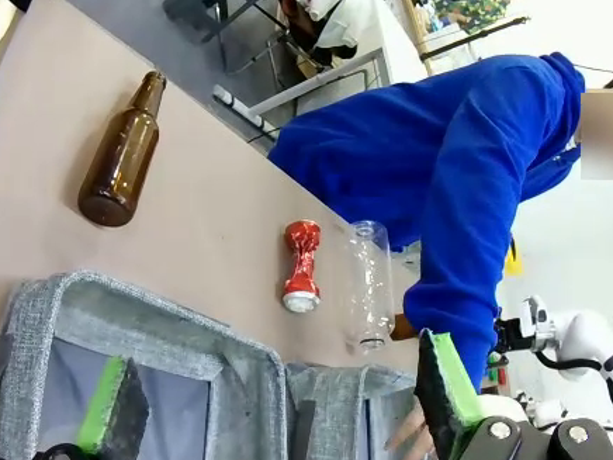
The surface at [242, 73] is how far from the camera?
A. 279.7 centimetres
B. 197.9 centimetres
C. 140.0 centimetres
A.

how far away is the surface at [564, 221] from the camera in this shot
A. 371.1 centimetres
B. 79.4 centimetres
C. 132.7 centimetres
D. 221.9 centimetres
A.

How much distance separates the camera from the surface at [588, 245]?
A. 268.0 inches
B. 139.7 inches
B.

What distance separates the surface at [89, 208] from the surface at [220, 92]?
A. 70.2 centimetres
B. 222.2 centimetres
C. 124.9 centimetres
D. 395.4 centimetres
B.

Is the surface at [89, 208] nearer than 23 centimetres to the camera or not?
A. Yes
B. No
B.

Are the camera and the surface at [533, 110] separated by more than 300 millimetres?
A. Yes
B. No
A.

